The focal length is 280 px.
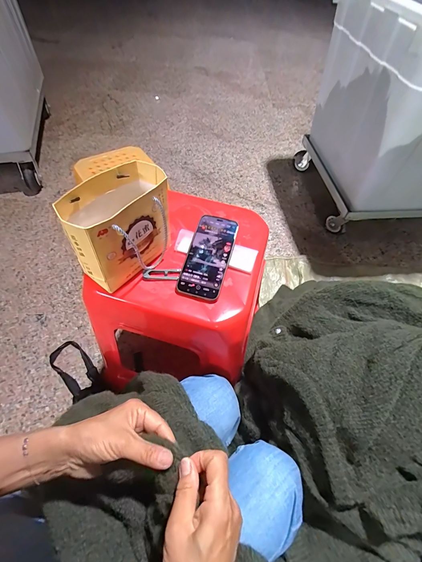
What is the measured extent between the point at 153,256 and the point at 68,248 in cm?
77.7

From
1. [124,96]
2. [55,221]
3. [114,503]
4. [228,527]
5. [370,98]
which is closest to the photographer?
[228,527]

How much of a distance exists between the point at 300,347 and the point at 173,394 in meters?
0.258

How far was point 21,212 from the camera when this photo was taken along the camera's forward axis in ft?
3.901

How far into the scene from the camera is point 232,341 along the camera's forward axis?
46.6cm

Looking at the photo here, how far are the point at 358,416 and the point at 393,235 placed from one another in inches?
40.90

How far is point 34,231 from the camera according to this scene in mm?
1133

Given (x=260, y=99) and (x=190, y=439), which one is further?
(x=260, y=99)

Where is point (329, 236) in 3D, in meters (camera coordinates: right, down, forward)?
(0.525, -0.196, 1.227)

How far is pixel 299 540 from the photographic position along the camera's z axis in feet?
1.691

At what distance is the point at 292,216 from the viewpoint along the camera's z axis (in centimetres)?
129.0

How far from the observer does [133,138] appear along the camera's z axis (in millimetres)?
1521

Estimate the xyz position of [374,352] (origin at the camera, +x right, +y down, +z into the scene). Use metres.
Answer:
(0.283, 0.124, 0.481)

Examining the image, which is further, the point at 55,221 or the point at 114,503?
the point at 55,221

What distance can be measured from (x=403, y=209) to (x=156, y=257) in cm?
105.4

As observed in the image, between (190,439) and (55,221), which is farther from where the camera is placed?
(55,221)

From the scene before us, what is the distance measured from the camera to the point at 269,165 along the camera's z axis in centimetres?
148.1

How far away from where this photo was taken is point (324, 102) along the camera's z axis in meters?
1.141

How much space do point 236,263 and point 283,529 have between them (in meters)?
0.401

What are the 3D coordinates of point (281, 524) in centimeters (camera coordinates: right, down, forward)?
(9.9, 34.1, 38.9)

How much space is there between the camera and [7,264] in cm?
104.1

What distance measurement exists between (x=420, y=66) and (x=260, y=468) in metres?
0.971

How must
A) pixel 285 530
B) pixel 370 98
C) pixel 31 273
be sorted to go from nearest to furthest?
pixel 285 530, pixel 370 98, pixel 31 273
